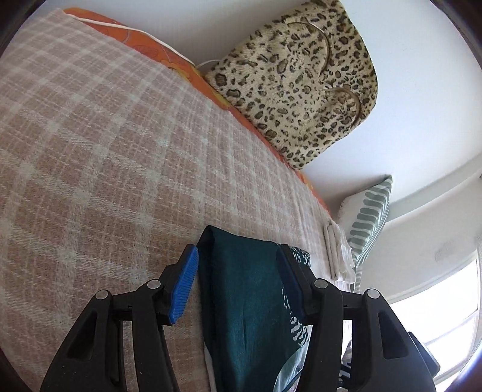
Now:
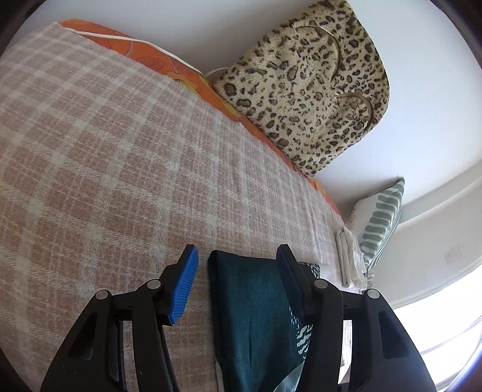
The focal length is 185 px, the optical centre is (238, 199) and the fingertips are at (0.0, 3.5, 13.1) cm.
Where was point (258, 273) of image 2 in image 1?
[252, 254]
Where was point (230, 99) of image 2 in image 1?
[221, 89]
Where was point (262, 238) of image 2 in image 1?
[250, 220]
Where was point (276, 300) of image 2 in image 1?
[270, 282]
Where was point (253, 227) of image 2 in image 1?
[240, 208]
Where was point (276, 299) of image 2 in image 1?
[270, 280]
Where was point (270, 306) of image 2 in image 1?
[264, 288]
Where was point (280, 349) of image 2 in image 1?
[274, 333]
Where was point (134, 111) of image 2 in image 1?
[128, 91]
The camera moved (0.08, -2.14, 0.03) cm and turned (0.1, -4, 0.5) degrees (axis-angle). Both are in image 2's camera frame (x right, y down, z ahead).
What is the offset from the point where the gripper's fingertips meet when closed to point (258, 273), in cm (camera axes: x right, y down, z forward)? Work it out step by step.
In image 1: (252, 254)
Lens distortion: too large to triangulate
Depth by eye ≈ 16.1 cm
Right of the camera ≈ 1.9 cm
Down from the camera ≈ 6.8 cm
Offset = (right, down, depth) - fingertips = (1.9, 6.8, 16.1) - (0.0, 3.5, 13.1) = (1.9, 3.3, 3.0) cm
Would the fingertips close on that exact spot? no
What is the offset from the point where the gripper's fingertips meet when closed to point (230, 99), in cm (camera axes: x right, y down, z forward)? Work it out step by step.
In image 1: (221, 89)
Lens distortion: too large to triangulate
Depth by eye ≈ 29.5 cm
Right of the camera ≈ -1.3 cm
Down from the camera ≈ -17.9 cm
Offset = (right, down, depth) - fingertips = (-1.3, -17.9, 29.5) - (0.0, 3.5, 13.1) = (-1.3, -21.4, 16.4) cm
Would the fingertips close on that exact spot? no
